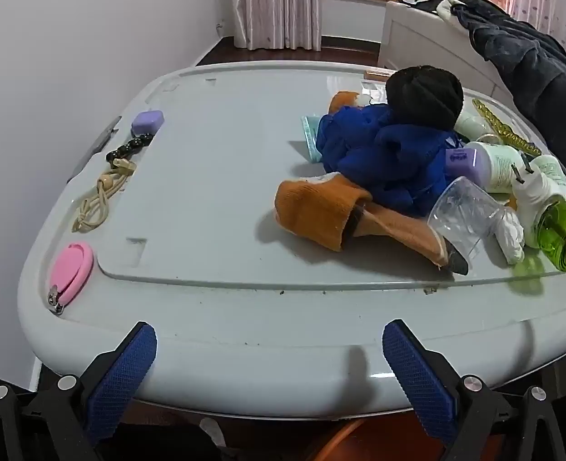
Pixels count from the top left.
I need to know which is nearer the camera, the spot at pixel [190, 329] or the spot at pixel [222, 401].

The spot at pixel [222, 401].

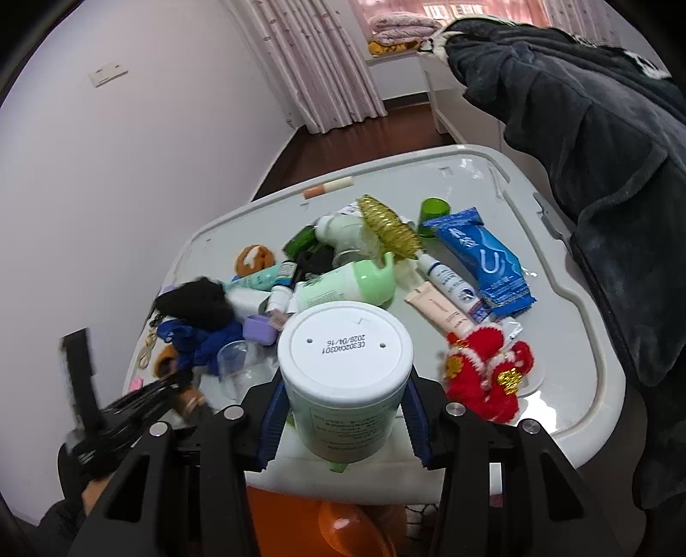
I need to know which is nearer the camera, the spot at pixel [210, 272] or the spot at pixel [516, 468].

The spot at pixel [516, 468].

